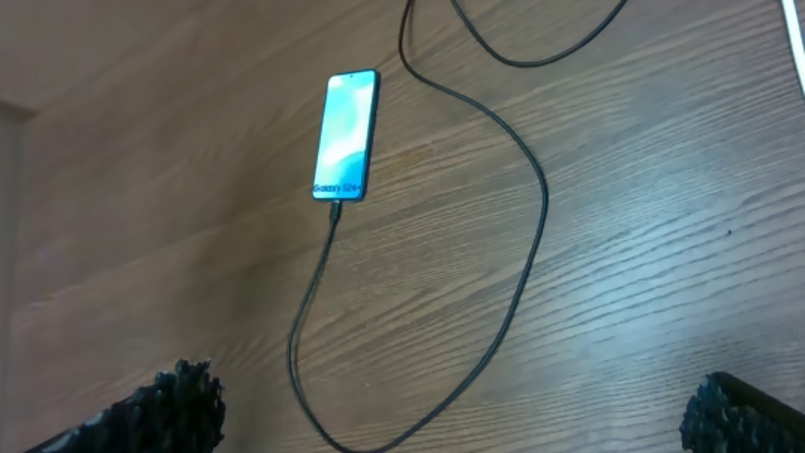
From the camera, how far is the phone in mm? Reply in plain English.
From the lens, the phone is about 572 millimeters away.
Need the phone's length. In mm, please. Reply in plain English.
The object referred to as the phone is roughly 155 millimeters long.
